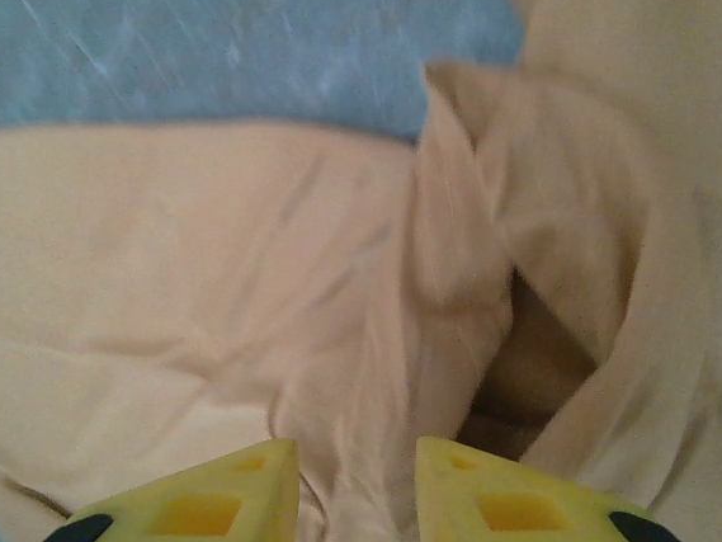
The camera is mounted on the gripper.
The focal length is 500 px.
The estimated depth of pixel x=666, y=460 from the camera is 117 mm.
A string stretched from pixel x=477, y=300 to pixel x=551, y=133 would measure 44 mm.
The distance between the camera and pixel x=551, y=133 comes out to 115 mm.
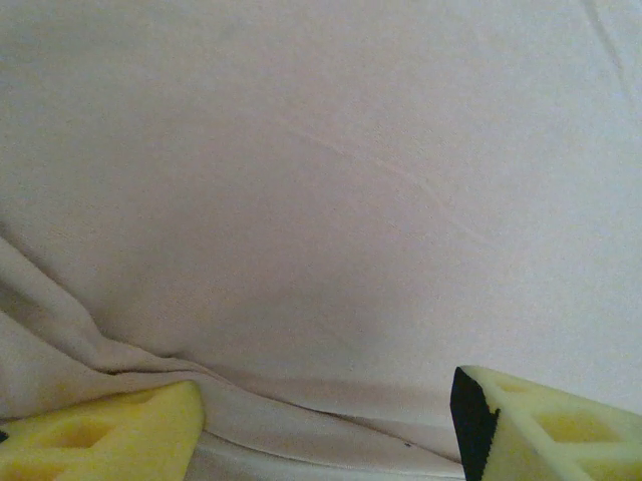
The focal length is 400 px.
The estimated depth of pixel x=628, y=265 from the camera is 136 mm.
A string stretched from pixel x=305, y=354 to pixel x=628, y=265 would measure 119 mm.
The distance between the camera and pixel x=18, y=290 comes out to 75 mm.
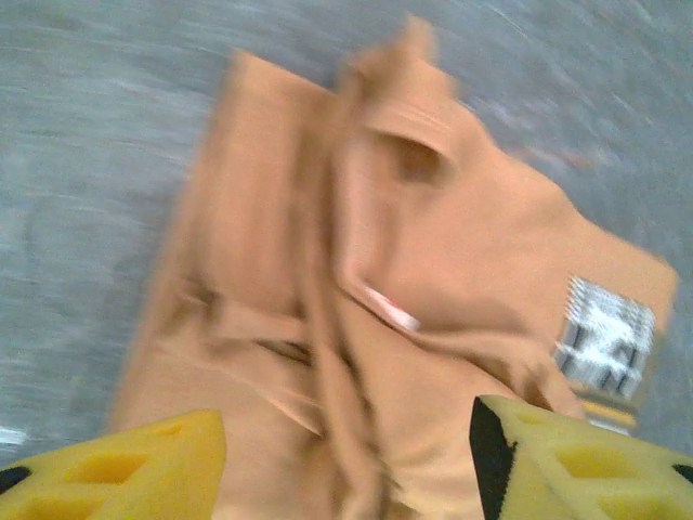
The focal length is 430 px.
The estimated depth of pixel x=131, y=287 from the camera is 178 mm.
A string stretched from pixel x=261, y=232 to pixel x=293, y=452 would measure 107 mm.
The distance between the camera and pixel x=657, y=205 comes out to 290 mm.
